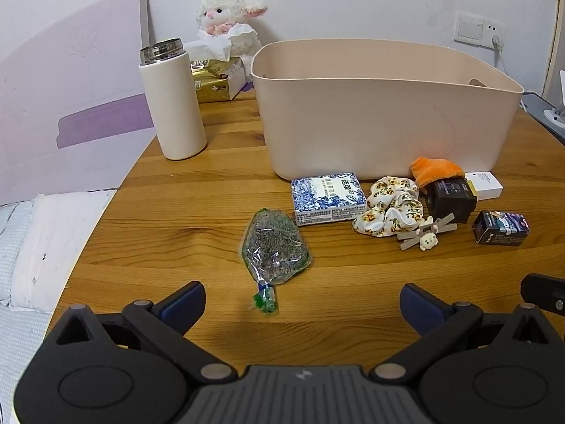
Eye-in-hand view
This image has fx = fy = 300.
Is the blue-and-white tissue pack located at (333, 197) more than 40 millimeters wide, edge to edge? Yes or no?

yes

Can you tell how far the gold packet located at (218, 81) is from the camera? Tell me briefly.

About 460 millimeters from the camera.

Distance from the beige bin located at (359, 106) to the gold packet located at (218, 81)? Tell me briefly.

Around 335 millimeters, point to point.

